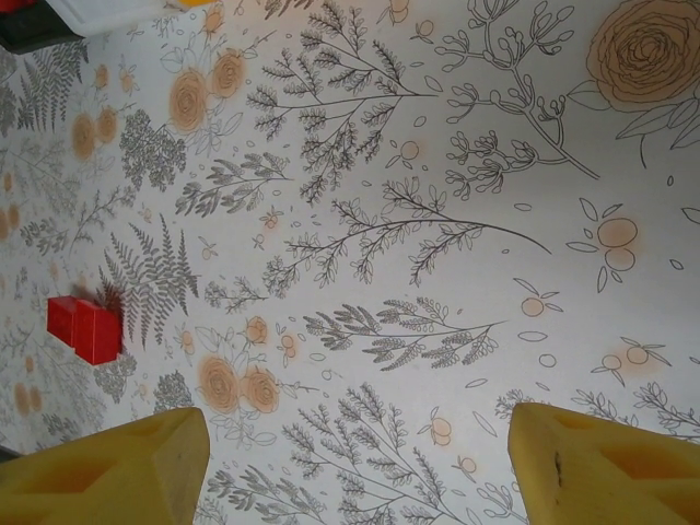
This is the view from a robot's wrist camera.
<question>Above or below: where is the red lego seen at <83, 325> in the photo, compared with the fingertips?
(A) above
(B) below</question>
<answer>A</answer>
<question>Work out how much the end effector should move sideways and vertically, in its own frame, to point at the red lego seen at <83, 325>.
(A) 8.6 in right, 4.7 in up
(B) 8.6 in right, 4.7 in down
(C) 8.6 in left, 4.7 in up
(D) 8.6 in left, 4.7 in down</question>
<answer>D</answer>
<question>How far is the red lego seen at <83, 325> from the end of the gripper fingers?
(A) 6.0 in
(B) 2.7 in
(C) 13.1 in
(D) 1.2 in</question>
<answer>C</answer>
